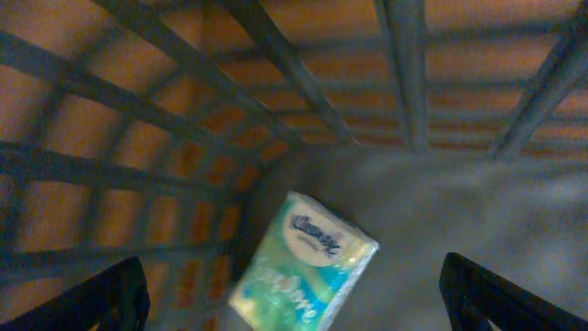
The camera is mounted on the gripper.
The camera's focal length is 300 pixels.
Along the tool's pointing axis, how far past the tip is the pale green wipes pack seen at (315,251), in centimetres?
Roughly 4.5 centimetres.
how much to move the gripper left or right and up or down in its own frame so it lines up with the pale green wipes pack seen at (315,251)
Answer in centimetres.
1.1 centimetres right, then 3.2 centimetres down.
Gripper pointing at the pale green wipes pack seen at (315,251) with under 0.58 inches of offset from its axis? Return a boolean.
False
